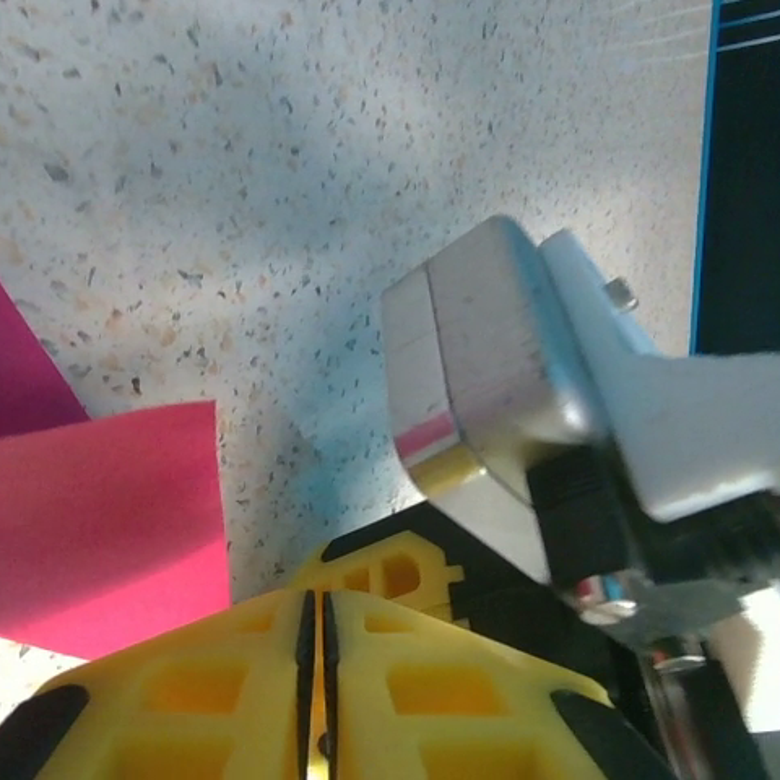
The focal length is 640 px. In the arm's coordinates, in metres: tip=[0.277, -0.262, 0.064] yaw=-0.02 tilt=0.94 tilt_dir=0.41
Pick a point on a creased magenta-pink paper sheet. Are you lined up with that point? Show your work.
Creased magenta-pink paper sheet: pixel (73, 537)
Spot straight below the gripper: (137, 548)
Offset right in the image ≈ -0.013 m
Offset up in the image ≈ 0.006 m
Image right, in the arm's axes = (cos(yaw), sin(yaw)) = (cos(-0.02), sin(-0.02)) = (1.000, -0.020)
Image up, in the arm's axes = (-sin(yaw), cos(yaw)) = (0.020, 1.000)
Move = offset right * image right + offset up * image up = -0.013 * (1.000, -0.020) + 0.006 * (0.020, 1.000) = (-0.013, 0.006) m
New position = tip + move = (0.277, -0.262) + (-0.013, 0.006) = (0.264, -0.256) m
Distance to move = sqrt((-0.013)^2 + 0.006^2) = 0.014 m
Lined up (within 0.02 m)? 0.014 < 0.02, so yes
